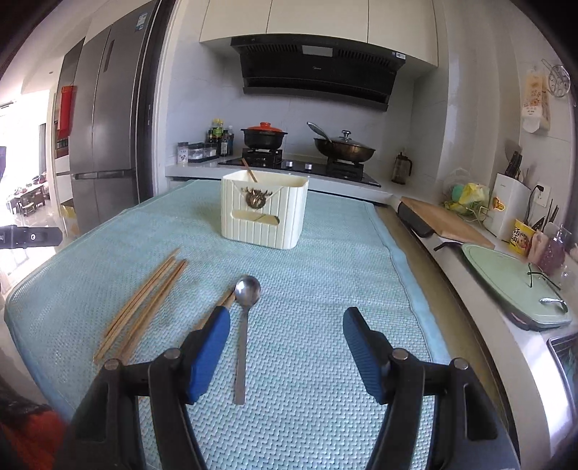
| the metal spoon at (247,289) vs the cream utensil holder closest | the metal spoon |
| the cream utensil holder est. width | 0.159 m |
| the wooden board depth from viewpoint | 0.474 m |
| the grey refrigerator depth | 0.749 m |
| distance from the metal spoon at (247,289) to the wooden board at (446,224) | 0.527 m |
